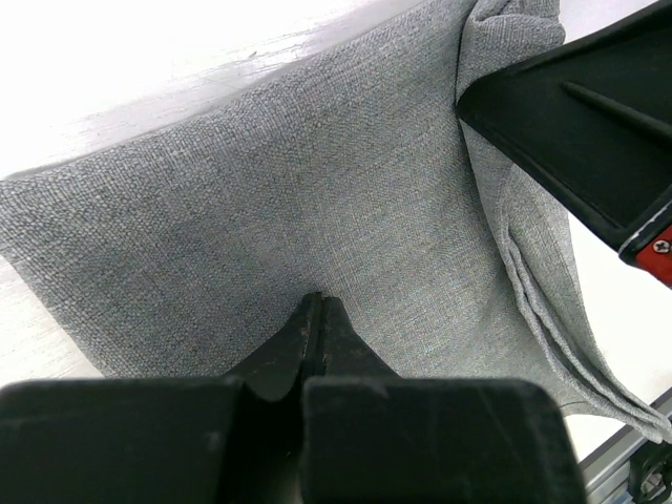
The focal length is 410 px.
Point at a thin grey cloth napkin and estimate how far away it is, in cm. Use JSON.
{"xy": [171, 247], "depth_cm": 11.8}
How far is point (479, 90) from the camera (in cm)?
13.4
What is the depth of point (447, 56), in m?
0.14
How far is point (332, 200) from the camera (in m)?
0.14
